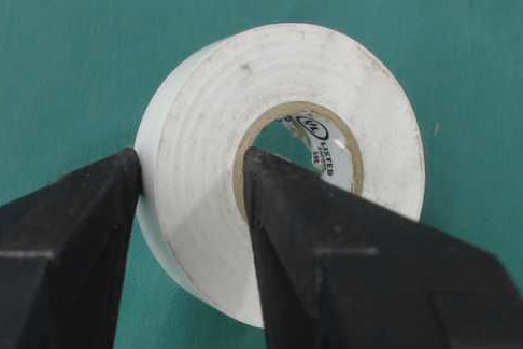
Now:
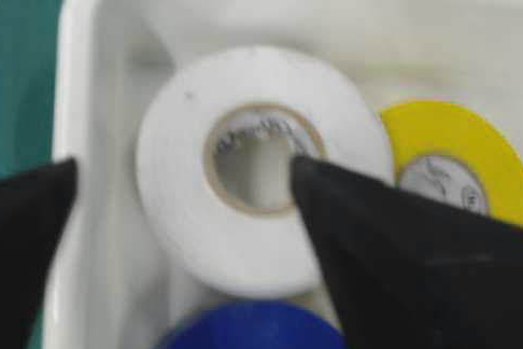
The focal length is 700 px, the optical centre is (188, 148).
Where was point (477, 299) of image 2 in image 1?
on the gripper
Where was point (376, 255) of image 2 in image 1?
on the gripper
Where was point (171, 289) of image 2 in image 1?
out of view
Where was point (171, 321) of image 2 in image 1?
out of view
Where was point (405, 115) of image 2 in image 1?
out of view
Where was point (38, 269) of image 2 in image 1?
on the gripper
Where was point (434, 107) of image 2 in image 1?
out of view
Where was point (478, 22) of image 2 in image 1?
out of view
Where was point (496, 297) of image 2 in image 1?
on the gripper
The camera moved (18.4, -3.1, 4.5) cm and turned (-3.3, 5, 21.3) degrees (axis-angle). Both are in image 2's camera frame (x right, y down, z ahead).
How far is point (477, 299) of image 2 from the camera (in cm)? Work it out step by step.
Same point in image 1: it moves with the camera, so can't triangulate
Depth by eye ≈ 7.9 cm
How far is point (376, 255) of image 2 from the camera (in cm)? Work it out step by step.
Same point in image 1: it moves with the camera, so can't triangulate
Depth by eye ≈ 10.4 cm
